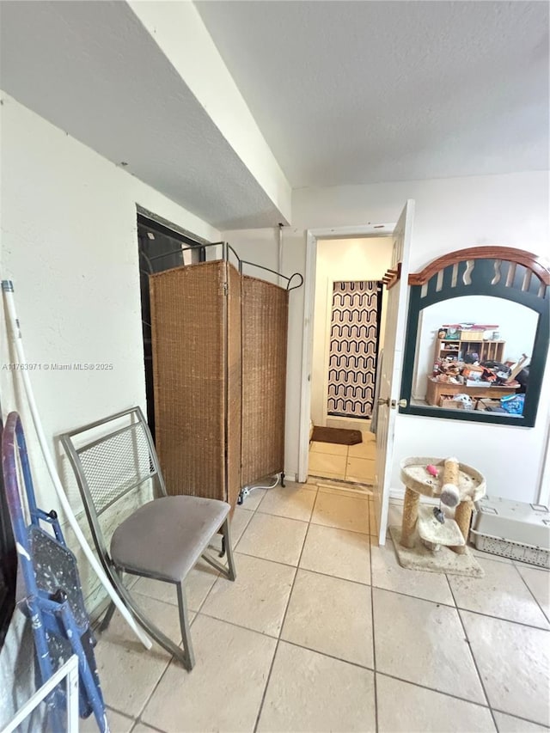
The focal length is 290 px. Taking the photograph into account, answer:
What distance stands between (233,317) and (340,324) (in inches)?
89.6

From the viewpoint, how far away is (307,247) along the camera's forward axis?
2.26 metres

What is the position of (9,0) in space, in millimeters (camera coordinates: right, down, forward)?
(-580, -801, 640)

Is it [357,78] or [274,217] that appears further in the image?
[274,217]

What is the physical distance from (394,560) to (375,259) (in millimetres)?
2986

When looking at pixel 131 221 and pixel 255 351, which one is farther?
pixel 255 351

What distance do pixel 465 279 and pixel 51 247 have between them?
2355mm

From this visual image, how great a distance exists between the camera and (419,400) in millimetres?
2217

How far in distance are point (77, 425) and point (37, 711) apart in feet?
2.94

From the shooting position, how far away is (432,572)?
1.65 meters

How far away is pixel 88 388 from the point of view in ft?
4.30

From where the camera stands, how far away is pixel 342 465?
2.87 metres

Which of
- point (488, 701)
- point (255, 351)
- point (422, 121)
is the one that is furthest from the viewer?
point (255, 351)

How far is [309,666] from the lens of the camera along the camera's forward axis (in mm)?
1179

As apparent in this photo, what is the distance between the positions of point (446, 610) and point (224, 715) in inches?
42.7

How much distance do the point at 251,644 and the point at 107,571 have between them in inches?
27.1

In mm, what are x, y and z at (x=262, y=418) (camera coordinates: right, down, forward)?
(-95, 394, 2234)

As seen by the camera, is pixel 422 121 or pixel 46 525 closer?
pixel 46 525

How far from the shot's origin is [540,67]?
1.13 m

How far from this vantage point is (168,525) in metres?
1.30

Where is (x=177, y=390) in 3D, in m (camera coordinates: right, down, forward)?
(-0.56, 0.14, 1.69)

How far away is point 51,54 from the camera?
785 mm

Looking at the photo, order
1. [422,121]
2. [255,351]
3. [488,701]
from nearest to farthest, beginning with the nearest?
[488,701], [422,121], [255,351]
